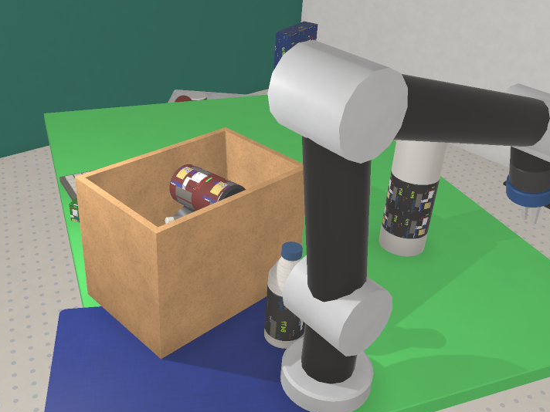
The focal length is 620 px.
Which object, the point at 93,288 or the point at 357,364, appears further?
the point at 93,288

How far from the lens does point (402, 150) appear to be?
1.084 meters

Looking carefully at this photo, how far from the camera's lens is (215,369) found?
2.929 feet

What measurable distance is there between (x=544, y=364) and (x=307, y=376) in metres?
0.381

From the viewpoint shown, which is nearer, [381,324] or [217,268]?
[381,324]

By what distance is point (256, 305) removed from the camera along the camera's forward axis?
1.022 m

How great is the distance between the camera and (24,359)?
6.944 feet

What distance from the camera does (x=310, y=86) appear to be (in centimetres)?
60.1

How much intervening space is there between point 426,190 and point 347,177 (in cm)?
49.1

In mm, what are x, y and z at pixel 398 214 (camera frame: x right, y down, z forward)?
(227, 15, 1138)

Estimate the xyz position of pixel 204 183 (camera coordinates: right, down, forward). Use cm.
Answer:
(-10.8, -3.5, 94.1)

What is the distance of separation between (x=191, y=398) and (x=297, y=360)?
0.154m

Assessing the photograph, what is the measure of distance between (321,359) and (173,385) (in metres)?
0.214

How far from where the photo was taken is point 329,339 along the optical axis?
77.0cm

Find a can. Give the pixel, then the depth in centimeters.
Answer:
(200, 187), 93.9 centimeters

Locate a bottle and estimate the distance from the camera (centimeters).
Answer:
(277, 315), 90.9 centimeters

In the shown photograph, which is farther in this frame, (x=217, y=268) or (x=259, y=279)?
(x=259, y=279)

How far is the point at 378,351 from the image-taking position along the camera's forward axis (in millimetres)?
948

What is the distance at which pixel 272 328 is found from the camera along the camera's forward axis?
3.044 feet
